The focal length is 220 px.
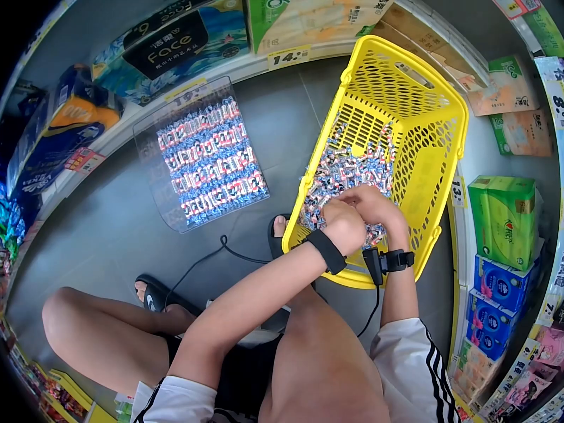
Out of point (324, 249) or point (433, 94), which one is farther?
point (433, 94)

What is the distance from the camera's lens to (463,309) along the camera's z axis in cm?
56.3

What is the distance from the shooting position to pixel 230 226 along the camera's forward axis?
592 mm

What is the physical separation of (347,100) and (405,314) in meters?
0.548

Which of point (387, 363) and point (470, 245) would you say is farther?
point (470, 245)

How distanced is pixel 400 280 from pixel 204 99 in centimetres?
60.2

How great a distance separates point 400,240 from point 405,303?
0.375 feet

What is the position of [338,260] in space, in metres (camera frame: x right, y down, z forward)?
(0.074, 0.065, 0.277)

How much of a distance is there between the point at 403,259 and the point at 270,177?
15.50 inches

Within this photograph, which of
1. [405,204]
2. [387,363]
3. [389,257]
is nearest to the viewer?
[387,363]

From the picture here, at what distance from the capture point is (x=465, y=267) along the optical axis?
52.5cm

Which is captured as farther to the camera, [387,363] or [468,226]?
[468,226]

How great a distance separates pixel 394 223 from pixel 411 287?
11.9 cm

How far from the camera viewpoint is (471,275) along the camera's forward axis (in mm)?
526

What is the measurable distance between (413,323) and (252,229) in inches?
17.61

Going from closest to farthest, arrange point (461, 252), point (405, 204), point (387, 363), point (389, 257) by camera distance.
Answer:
point (387, 363)
point (389, 257)
point (405, 204)
point (461, 252)

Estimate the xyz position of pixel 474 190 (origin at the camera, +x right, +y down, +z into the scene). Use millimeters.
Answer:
(542, -68, 434)

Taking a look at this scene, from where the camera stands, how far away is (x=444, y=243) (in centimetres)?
63.2

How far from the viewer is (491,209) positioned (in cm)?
39.6

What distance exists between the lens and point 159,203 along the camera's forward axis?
1.768 feet

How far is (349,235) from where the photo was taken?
28.7cm

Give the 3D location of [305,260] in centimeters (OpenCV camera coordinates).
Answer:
(3.0, 6.4, 27.7)

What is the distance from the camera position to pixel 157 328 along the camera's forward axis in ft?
1.211
